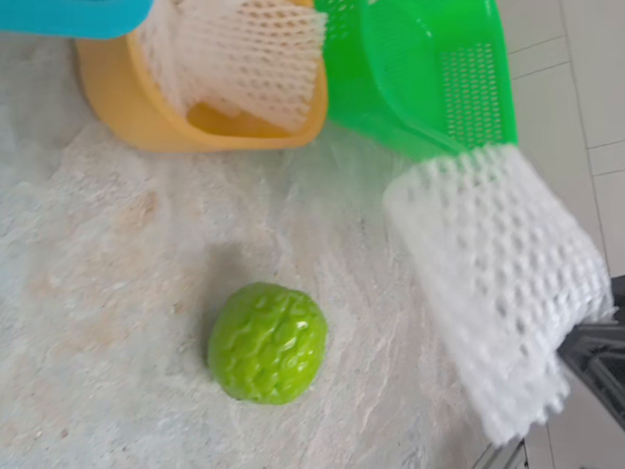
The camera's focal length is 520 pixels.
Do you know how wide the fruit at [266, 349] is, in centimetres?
~6.7 cm.
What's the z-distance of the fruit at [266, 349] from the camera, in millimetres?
~297 mm.
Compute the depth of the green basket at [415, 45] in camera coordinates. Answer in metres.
~0.675 m.
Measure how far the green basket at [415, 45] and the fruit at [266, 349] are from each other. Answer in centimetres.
~47.7 cm.
